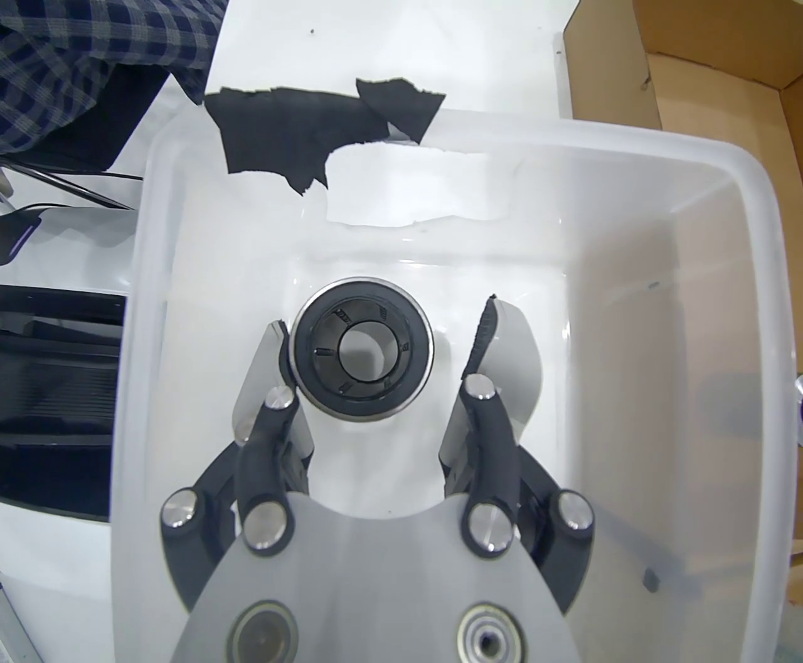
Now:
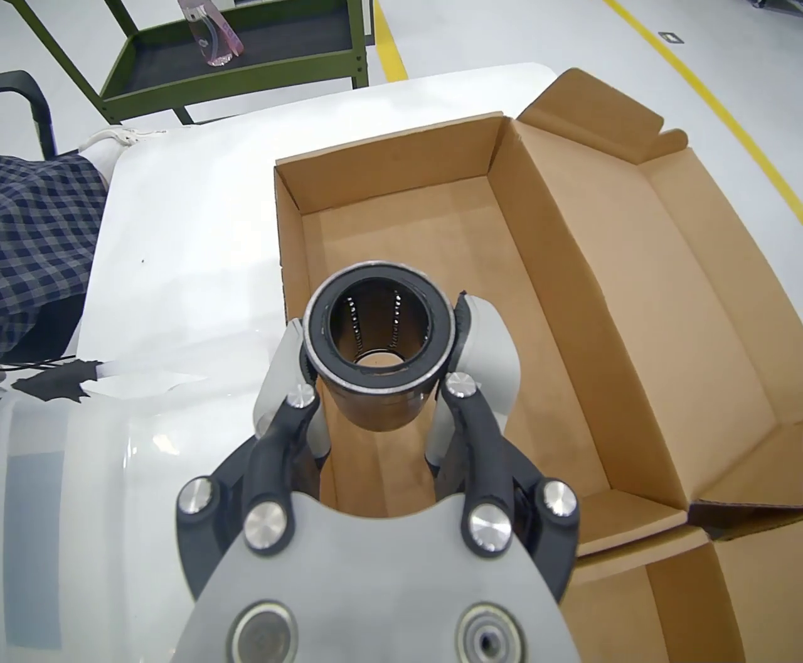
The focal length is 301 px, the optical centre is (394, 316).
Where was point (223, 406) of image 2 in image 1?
[441, 274]
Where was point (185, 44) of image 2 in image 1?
out of view
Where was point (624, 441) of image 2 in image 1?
out of view
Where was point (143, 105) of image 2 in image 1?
out of view
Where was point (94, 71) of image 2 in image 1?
out of view
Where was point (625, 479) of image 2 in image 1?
out of view
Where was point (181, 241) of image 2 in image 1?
[376, 19]
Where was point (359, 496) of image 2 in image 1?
hidden
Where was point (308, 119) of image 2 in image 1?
out of view
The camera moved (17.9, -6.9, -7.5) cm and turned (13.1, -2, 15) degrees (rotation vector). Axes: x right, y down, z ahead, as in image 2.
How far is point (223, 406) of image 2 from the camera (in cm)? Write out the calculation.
Match in image 1: (441, 274)
Lens distortion: small
Corrected for the turn = (441, 274) rotated by (-13.1, 2, -15) degrees = (448, 330)
Shift in x = 448 - 223 = 225 px
Pixels from centre = 448 - 394 = 54 px
Depth = (focal length * move right - pixels from centre * move ahead) / shift = (301 * 17.9 - 54 * (-7.5)) / 225 = (5387.9 - (-405)) / 225 = 5792.9 / 225 = 25.7 cm
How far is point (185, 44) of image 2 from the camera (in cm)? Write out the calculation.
Match in image 1: out of view, so can't triangulate
Estimated depth ~ 77.1 cm
